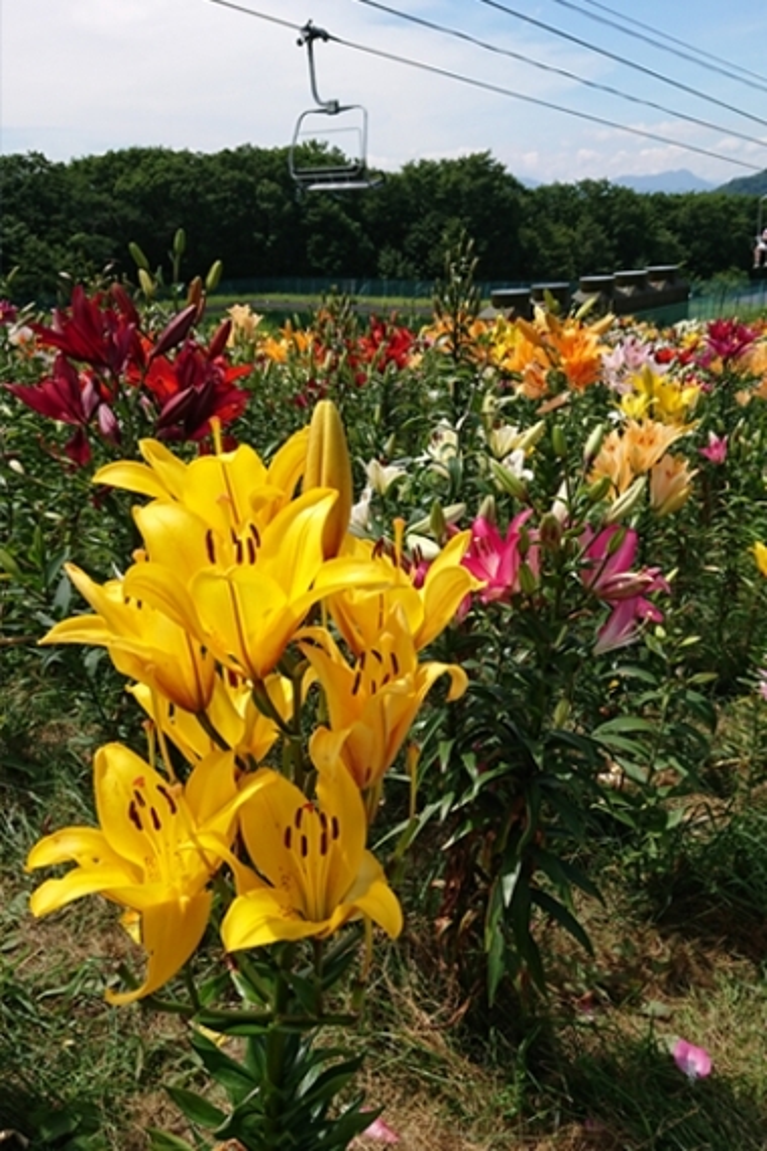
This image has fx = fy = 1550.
<question>How far does the yellow lily cluster at 247,695 extend at its longest? Round it. Answer in a sentence.</question>
<answer>I'd say 38cm.</answer>
<question>How far does the pale yellow lily at 150,853 extend at its longest? Round it. Answer in a sentence.</question>
<answer>I'd say 16cm.</answer>
<question>How far does the lily bud at 330,471 extend at its longest? Round it. Answer in a sentence.</question>
<answer>I'd say 10cm.</answer>
